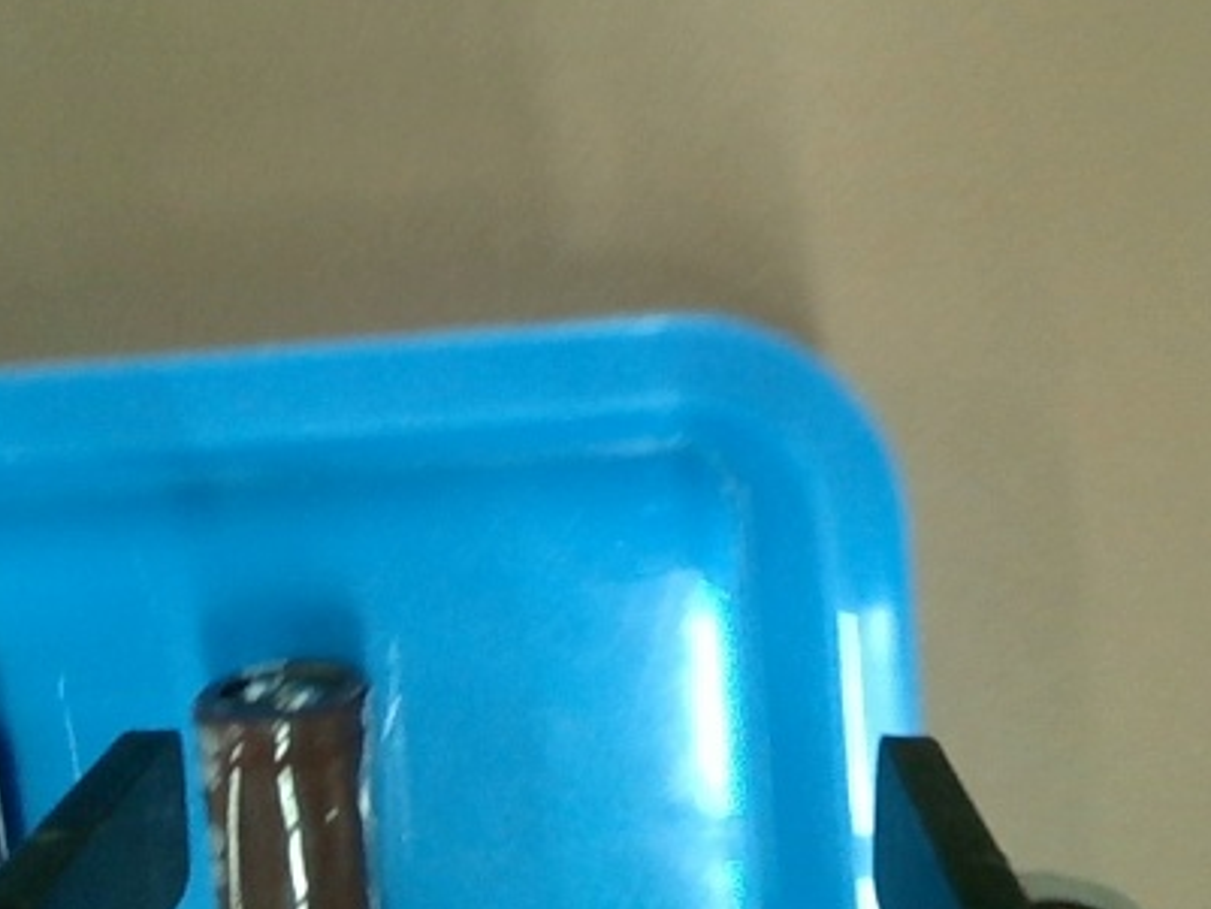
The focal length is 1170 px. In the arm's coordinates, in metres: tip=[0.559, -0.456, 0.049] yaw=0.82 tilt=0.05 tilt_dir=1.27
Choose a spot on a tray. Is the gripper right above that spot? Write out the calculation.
Tray: pixel (605, 548)
Going straight down, the gripper lands at: (536, 676)
Error right in the image: about 0.014 m
Error up in the image: about 0.024 m
Image right, in the arm's axes = (cos(yaw), sin(yaw)) = (cos(0.82), sin(0.82)) = (0.682, 0.731)
Image up, in the arm's axes = (-sin(yaw), cos(yaw)) = (-0.731, 0.682)
Move = error right * image right + error up * image up = 0.014 * (0.682, 0.731) + 0.024 * (-0.731, 0.682) = (-0.008, 0.027) m
Goal = tip + move = (0.559, -0.456) + (-0.008, 0.027) = (0.551, -0.429) m
Length of the move = sqrt((-0.008)^2 + 0.027^2) = 0.028 m
Lined up (within 0.02 m)? 0.028 >= 0.02, so no
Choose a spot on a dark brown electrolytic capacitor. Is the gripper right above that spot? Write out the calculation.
Dark brown electrolytic capacitor: pixel (282, 729)
Going straight down, the gripper lands at: (536, 676)
Error right in the image: about -0.038 m
Error up in the image: about 0.004 m
Image right, in the arm's axes = (cos(yaw), sin(yaw)) = (cos(0.82), sin(0.82)) = (0.682, 0.731)
Image up, in the arm's axes = (-sin(yaw), cos(yaw)) = (-0.731, 0.682)
Move = error right * image right + error up * image up = -0.038 * (0.682, 0.731) + 0.004 * (-0.731, 0.682) = (-0.029, -0.025) m
Goal = tip + move = (0.559, -0.456) + (-0.029, -0.025) = (0.530, -0.481) m
Length of the move = sqrt((-0.029)^2 + (-0.025)^2) = 0.038 m
Lined up (within 0.02 m)? 0.038 >= 0.02, so no
